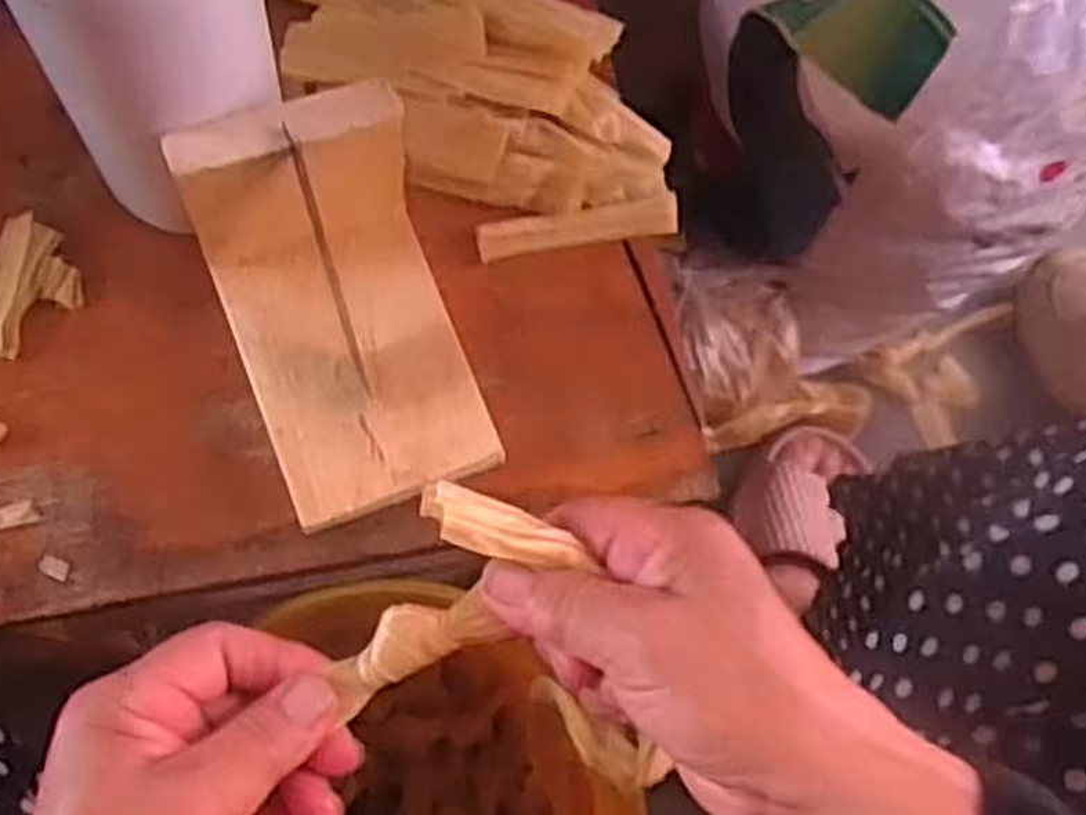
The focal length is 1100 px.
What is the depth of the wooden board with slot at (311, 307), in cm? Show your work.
Edge pixels: (269, 104), (403, 500)
True span ≈ 14.2 cm
Span in pixels = √((403 - 269)² + (500 - 104)²) = 418 px
Distance from the camera = focal length × true span / span in pixels = 1100 × 14.2 / 418 = 37.4 cm
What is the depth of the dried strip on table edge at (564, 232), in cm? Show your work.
Edge pixels: (475, 243), (677, 212)
True span ≈ 7.9 cm
Span in pixels = √((677 - 475)² + (243 - 212)²) = 204 px
Distance from the camera = focal length × true span / span in pixels = 1100 × 7.9 / 204 = 42.6 cm
